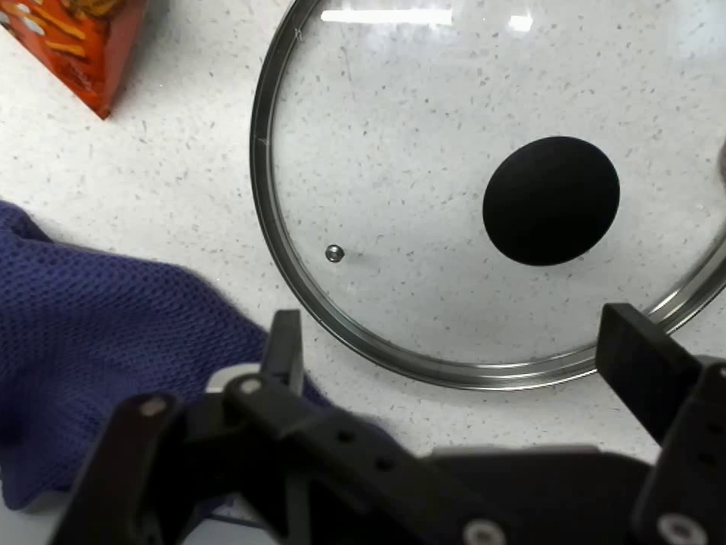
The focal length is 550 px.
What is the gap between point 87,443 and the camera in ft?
1.07

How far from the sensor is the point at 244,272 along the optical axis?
320 mm

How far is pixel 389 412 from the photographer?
0.37 meters

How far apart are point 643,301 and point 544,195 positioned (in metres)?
0.14

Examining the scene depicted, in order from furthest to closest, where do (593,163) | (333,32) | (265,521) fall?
(333,32) > (593,163) > (265,521)

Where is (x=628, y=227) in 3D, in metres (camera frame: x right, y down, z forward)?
(0.148, -0.025, 0.315)

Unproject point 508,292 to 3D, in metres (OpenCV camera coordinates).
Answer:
(0.086, 0.012, 0.330)

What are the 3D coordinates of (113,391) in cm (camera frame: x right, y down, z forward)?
(-14.7, 7.0, 32.1)

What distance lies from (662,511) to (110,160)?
0.29m

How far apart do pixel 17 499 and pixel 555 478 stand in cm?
36.8

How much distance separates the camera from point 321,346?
34.1 cm

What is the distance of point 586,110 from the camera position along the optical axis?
288 millimetres

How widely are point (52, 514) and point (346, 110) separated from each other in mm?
317

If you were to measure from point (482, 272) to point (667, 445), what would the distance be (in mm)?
235

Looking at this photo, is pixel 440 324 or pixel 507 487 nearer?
pixel 507 487

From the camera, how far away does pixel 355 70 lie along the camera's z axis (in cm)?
27.7

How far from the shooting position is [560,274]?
1.071ft

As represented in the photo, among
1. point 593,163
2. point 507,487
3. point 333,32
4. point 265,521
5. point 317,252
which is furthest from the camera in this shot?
point 317,252

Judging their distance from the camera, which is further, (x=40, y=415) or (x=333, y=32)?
(x=40, y=415)

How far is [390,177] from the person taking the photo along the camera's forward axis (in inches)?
11.80

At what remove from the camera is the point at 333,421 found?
0.10 m

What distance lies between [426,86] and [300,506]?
9.08 inches

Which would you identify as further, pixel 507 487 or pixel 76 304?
pixel 76 304
